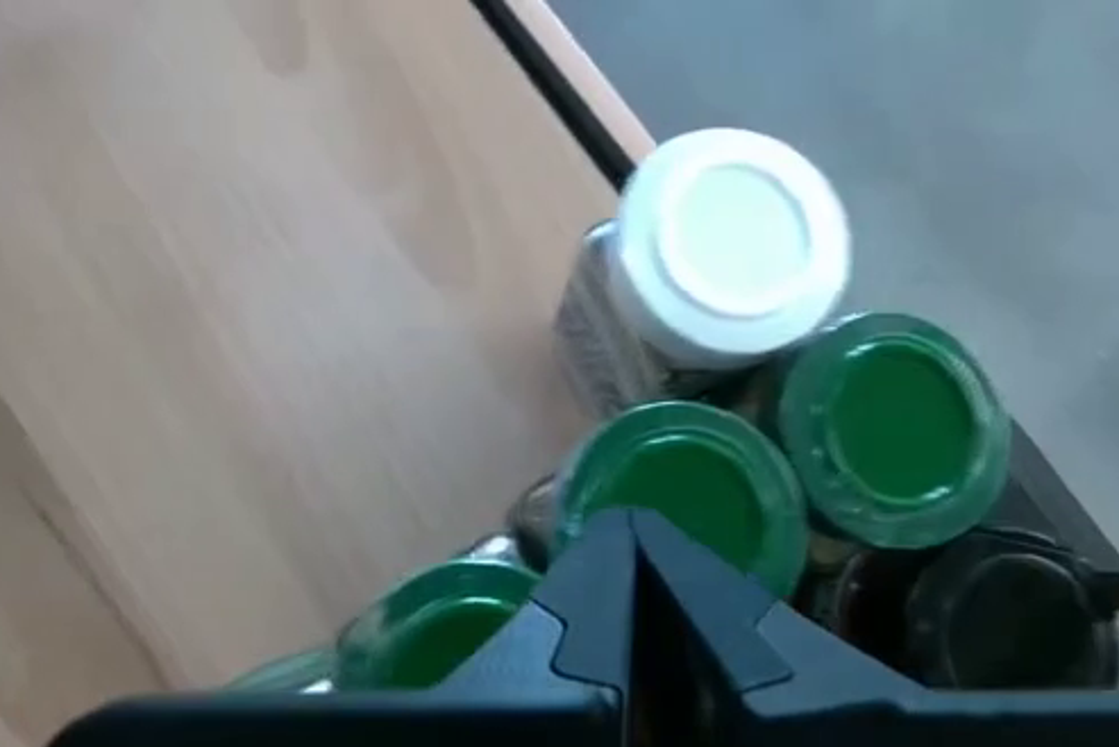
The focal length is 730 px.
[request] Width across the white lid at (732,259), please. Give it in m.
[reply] about 0.045 m
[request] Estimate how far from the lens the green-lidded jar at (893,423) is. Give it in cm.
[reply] about 13.5 cm
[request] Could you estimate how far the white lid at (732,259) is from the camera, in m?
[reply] about 0.136 m
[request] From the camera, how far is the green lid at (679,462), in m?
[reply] about 0.128 m
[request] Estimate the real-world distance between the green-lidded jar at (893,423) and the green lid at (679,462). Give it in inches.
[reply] about 1.6 in
